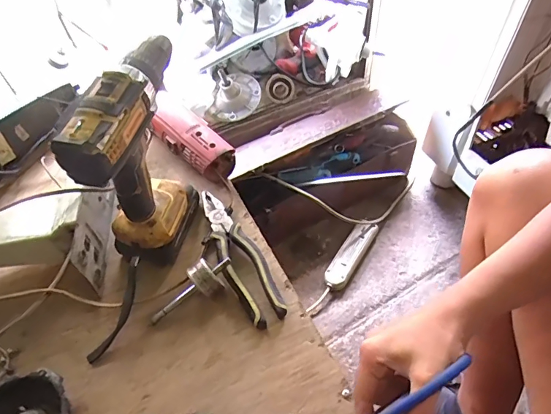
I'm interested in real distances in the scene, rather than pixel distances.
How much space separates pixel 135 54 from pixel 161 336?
29.4cm

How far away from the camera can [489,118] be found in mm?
1019

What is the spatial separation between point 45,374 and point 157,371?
0.105 metres

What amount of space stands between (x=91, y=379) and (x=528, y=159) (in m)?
0.511

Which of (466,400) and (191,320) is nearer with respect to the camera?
(191,320)

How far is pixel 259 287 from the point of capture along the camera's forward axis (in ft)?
1.571

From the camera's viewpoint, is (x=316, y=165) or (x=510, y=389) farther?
(x=316, y=165)

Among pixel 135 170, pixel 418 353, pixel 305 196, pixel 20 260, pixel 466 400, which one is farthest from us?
pixel 305 196

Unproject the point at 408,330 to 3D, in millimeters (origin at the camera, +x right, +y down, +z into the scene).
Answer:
(113, 105, 348)

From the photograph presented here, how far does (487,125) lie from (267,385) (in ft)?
2.979

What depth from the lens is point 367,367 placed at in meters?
0.358

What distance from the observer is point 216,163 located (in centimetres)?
56.9

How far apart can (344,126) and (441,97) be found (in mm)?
206

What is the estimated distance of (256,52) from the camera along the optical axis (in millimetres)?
864

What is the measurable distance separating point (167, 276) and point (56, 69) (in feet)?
1.440

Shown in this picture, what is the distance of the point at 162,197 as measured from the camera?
0.497 m

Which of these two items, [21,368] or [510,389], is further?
[510,389]

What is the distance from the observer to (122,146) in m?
0.371

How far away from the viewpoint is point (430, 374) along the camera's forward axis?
0.325 meters

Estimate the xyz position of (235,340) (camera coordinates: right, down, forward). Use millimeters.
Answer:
(-43, 144, 446)

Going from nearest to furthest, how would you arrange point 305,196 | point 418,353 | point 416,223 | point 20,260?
point 418,353 < point 20,260 < point 305,196 < point 416,223

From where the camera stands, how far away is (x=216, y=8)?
78.9 cm

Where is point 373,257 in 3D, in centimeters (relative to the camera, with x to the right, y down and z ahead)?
(20.7, 10.6, 87.6)
